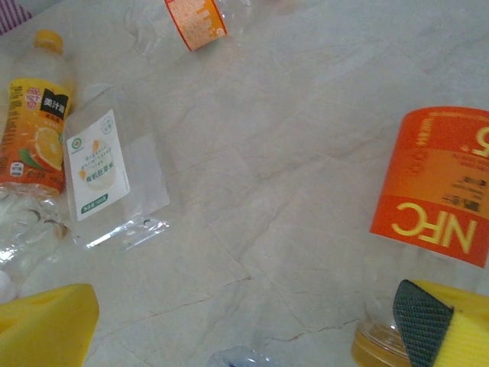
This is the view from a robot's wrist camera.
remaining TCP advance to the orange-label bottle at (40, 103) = 10.5 inches
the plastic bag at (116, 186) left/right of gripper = Left
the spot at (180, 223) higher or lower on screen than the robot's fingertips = Higher
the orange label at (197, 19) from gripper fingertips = 10.2 inches
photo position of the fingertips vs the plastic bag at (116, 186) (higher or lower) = Lower
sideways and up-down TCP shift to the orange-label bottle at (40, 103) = Left: 8.9 inches and up: 0.3 inches
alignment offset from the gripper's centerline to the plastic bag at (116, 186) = Left: 4.1 inches and down: 1.5 inches
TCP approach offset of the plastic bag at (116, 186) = 6.0 inches
